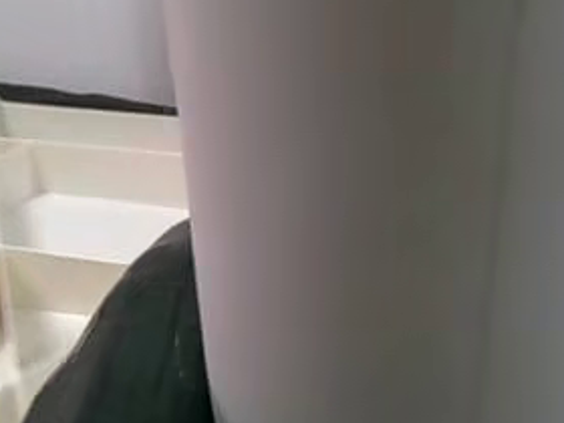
Give me the range from the camera to the point at (395,25).

52 millimetres

Looking at this photo, what's the depth of the point at (434,283)?

53 millimetres

What's the distance from my viewpoint to the point at (71,174)?

452 millimetres

Which lies at the greater depth: the point at (43,295) or the point at (93,329)?

the point at (43,295)

